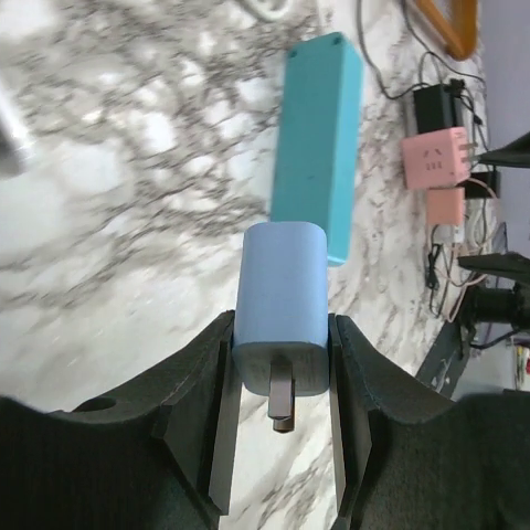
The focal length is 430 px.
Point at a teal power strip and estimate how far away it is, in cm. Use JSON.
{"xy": [321, 105], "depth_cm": 29.3}
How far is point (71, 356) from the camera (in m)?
0.19
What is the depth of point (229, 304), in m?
0.28
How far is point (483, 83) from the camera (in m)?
0.83
